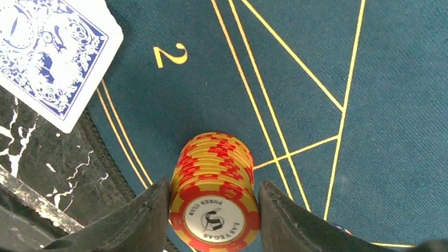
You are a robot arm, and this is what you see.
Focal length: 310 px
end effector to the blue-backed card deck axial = 4.4 centimetres
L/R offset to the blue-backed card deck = Left 7.6 centimetres
